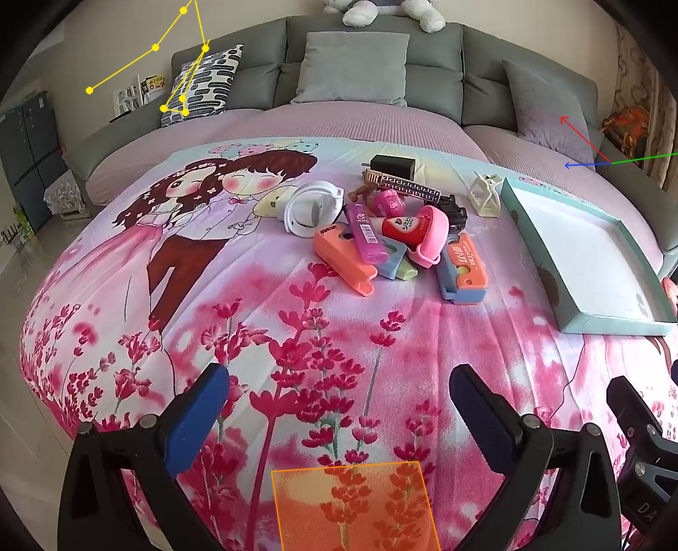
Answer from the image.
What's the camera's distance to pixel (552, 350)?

~6.0 inches

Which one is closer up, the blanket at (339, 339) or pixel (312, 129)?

The blanket at (339, 339)

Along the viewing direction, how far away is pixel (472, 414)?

~3.3 inches

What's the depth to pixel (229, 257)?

~8.8 inches

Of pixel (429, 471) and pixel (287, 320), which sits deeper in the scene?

Pixel (287, 320)

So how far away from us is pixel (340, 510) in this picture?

~3.9 inches

